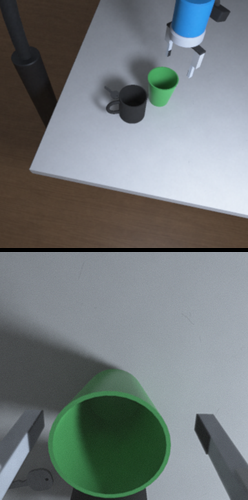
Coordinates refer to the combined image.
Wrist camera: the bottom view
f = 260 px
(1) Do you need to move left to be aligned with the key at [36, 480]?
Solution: yes
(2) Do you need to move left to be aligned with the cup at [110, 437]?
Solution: yes
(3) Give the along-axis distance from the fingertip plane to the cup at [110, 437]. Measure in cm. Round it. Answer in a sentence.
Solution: The approach depth from the fingertips to the cup at [110, 437] is about 9 cm.
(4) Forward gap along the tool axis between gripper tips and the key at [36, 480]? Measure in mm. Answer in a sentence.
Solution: The forward offset of the key at [36, 480] from the gripper's fingertips along the gripper's axis is 116 mm.
